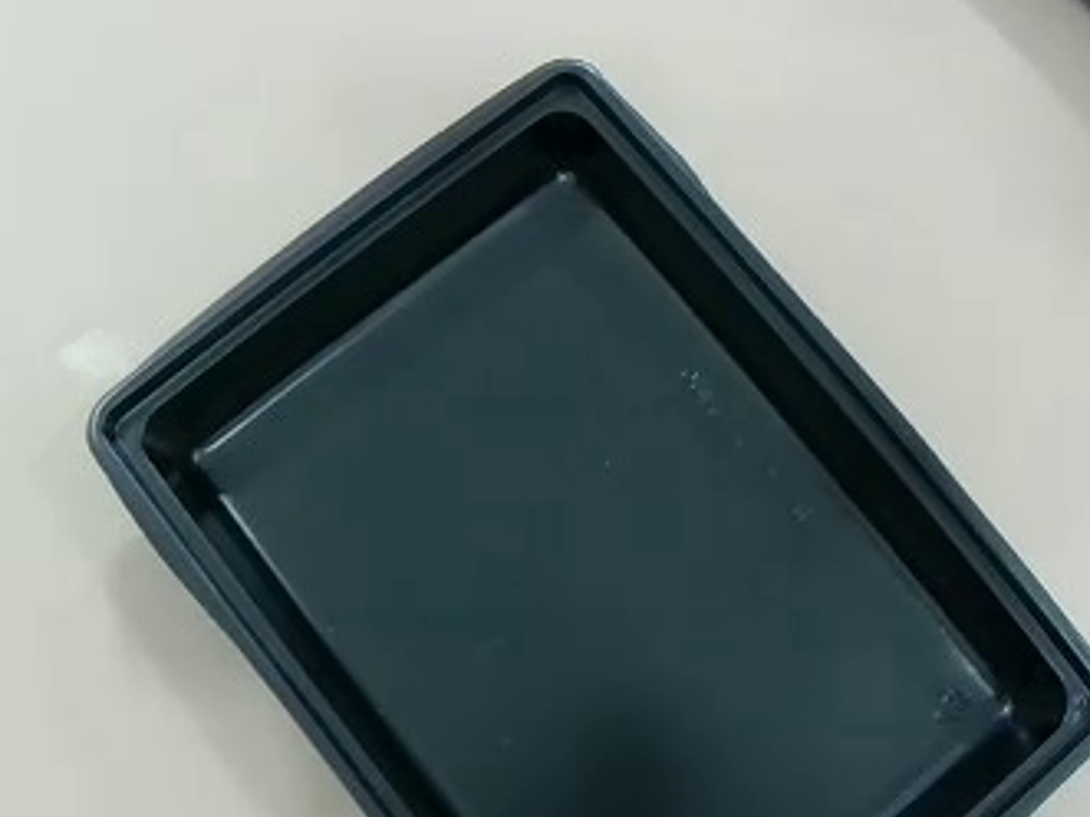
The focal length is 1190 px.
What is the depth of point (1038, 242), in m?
0.265
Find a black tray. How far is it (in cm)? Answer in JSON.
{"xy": [620, 597], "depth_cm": 26.0}
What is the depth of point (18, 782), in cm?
27.1
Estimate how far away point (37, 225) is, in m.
0.297
